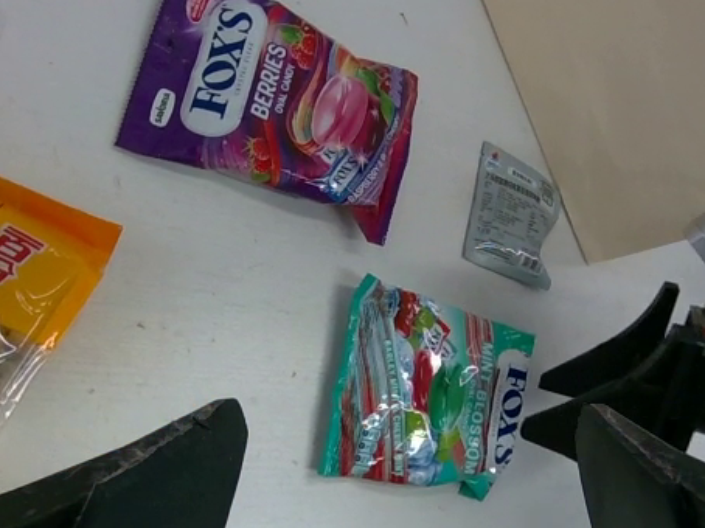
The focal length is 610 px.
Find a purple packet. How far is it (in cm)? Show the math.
Location: (246, 93)
Opposite edges: (147, 48), (408, 147)
Size in the image = √((408 - 147)² + (147 - 48)²) = 279 px
True size ≈ 16.9 cm
Distance from the camera = focal length · true size / size in the image = 610 · 16.9 / 279 = 36.9 cm
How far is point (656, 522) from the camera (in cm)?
9.7
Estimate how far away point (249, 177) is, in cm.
36.4
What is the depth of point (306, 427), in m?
0.390
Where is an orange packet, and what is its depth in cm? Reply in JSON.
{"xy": [25, 255], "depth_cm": 25.6}
